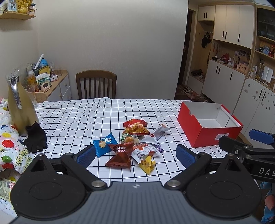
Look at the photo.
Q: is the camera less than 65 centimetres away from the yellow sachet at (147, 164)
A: Yes.
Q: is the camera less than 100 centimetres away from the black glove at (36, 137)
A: Yes.
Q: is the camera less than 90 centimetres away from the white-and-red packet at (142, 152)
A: Yes.
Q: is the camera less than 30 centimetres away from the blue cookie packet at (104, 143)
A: No.
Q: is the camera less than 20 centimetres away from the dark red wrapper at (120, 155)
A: No.
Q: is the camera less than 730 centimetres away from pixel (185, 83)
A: Yes.
